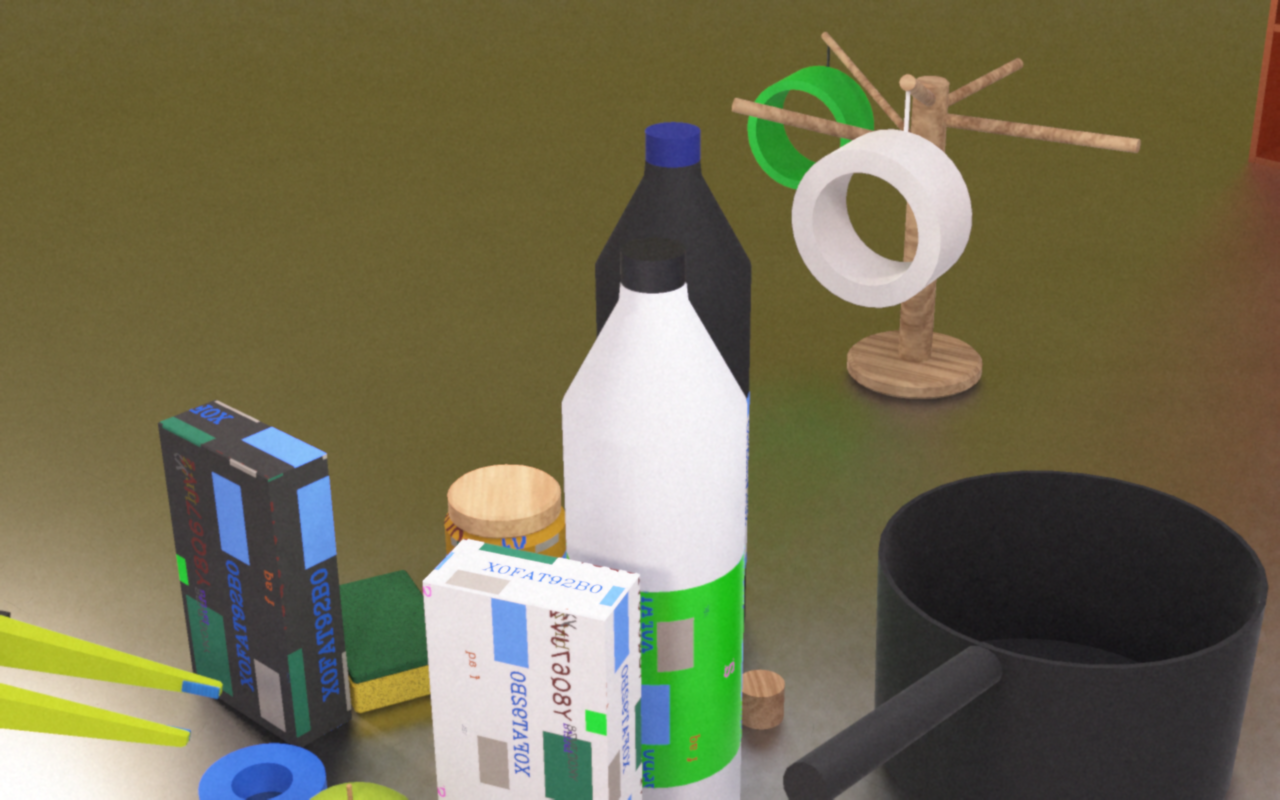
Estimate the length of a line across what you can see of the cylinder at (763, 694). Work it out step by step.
True size: about 3.2 cm
Edges: (763, 670), (763, 728)
Size in the image = 728 - 670 = 58 px
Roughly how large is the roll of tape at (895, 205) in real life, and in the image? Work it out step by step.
True size: about 11.6 cm
Edges: (810, 270), (952, 163)
Size in the image = sqrt((952 - 810)^2 + (270 - 163)^2) = 178 px
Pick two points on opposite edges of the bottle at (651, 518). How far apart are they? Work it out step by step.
True size: about 8.5 cm
Edges: (566, 518), (744, 518)
Size in the image = 744 - 566 = 178 px
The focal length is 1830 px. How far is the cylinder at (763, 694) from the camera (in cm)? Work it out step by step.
Depth = focal length * true size / size in the image = 1830 * 3.2 / 58 = 101.0 cm
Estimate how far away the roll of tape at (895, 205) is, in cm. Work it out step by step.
Depth = focal length * true size / size in the image = 1830 * 11.6 / 178 = 119.3 cm
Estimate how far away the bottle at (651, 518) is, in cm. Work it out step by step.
Depth = focal length * true size / size in the image = 1830 * 8.5 / 178 = 87.4 cm
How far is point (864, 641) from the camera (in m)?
1.102
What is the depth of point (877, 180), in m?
1.853
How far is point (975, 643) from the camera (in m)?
0.894
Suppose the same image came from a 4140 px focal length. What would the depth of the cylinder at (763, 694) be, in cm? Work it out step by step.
Depth = focal length * true size / size in the image = 4140 * 3.2 / 58 = 228.4 cm
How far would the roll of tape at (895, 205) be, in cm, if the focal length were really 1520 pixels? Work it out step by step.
Depth = focal length * true size / size in the image = 1520 * 11.6 / 178 = 99.1 cm
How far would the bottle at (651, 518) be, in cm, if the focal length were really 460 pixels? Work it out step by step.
Depth = focal length * true size / size in the image = 460 * 8.5 / 178 = 22.0 cm
